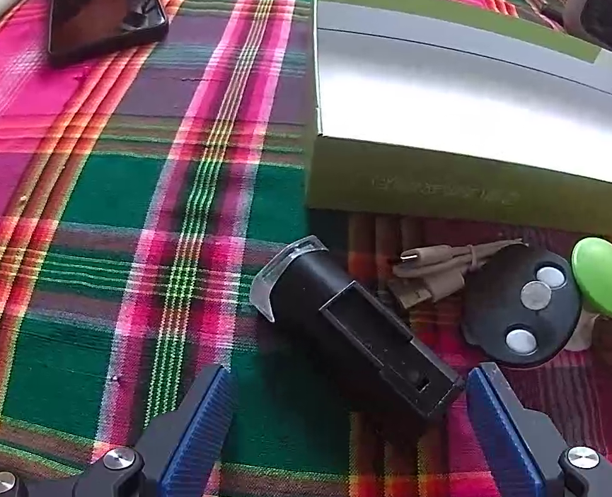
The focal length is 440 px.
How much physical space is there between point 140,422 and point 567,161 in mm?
231

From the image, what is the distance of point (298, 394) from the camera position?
4.96 inches

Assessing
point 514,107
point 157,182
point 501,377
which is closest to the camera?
point 501,377

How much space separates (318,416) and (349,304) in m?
0.036

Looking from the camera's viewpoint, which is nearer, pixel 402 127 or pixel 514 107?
pixel 402 127

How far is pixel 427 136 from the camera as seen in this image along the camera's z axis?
0.195 meters

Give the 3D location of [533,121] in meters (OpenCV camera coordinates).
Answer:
(0.128, -0.074, 0.217)

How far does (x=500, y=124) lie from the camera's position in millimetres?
210

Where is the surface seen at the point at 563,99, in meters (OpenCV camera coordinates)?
(0.166, -0.100, 0.238)

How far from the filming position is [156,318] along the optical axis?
0.443ft

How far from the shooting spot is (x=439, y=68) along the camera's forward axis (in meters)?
0.233

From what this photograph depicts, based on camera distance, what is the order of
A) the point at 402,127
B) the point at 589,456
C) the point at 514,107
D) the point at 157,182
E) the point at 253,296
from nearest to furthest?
1. the point at 589,456
2. the point at 253,296
3. the point at 157,182
4. the point at 402,127
5. the point at 514,107

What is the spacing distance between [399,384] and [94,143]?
0.160 metres

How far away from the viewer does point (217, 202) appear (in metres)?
0.163

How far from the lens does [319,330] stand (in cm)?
11.9

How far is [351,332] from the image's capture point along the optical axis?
0.381ft

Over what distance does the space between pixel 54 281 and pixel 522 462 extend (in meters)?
0.152

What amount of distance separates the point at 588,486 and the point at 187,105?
8.09 inches

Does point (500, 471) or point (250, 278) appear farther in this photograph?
point (250, 278)

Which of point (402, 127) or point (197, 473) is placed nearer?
point (197, 473)

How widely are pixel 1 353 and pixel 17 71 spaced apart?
179mm

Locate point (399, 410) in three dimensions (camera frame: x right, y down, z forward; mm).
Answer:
(25, 44, 110)

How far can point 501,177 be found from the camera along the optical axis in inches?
5.77
